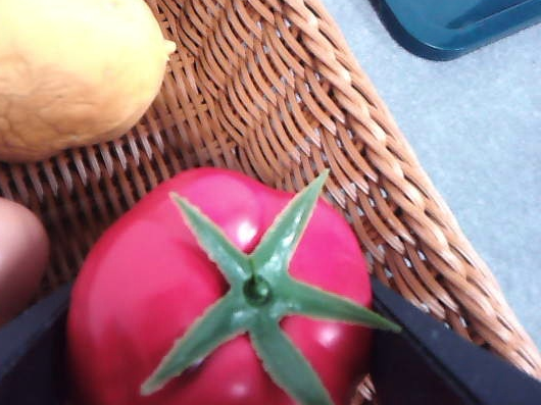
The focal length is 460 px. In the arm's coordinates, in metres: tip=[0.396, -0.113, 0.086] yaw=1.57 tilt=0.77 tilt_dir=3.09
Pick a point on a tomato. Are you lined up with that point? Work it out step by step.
Tomato: pixel (219, 304)
Where the gripper would land if lowered vertically: (225, 288)
Gap right in the picture ~ -0.003 m
Gap up in the picture ~ -0.009 m
Picture right, in the arm's axes = (cos(yaw), sin(yaw)) = (cos(1.57), sin(1.57)) = (0.001, 1.000)
Picture up, in the arm's axes = (-sin(yaw), cos(yaw)) = (-1.000, 0.001)
Move = gap right * picture right + gap up * picture up = -0.003 * (0.001, 1.000) + (-0.009) * (-1.000, 0.001) = (0.009, -0.003) m
Target = tip + move = (0.396, -0.113) + (0.009, -0.003) = (0.405, -0.116) m
Length of the move = sqrt(0.009**2 + (-0.003)**2) = 0.009 m
Lined up (within 0.02 m)? 0.009 < 0.02, so yes
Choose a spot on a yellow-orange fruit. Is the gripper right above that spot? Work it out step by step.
Yellow-orange fruit: pixel (11, 48)
Where the gripper would land if lowered vertically: (225, 288)
Gap right in the picture ~ -0.060 m
Gap up in the picture ~ 0.062 m
Picture right, in the arm's axes = (cos(yaw), sin(yaw)) = (cos(1.57), sin(1.57)) = (0.001, 1.000)
Picture up, in the arm's axes = (-sin(yaw), cos(yaw)) = (-1.000, 0.001)
Move = gap right * picture right + gap up * picture up = -0.060 * (0.001, 1.000) + 0.062 * (-1.000, 0.001) = (-0.062, -0.060) m
Target = tip + move = (0.396, -0.113) + (-0.062, -0.060) = (0.334, -0.173) m
Length of the move = sqrt((-0.062)**2 + (-0.060)**2) = 0.086 m
Lined up (within 0.02 m)? 0.086 >= 0.02, so no
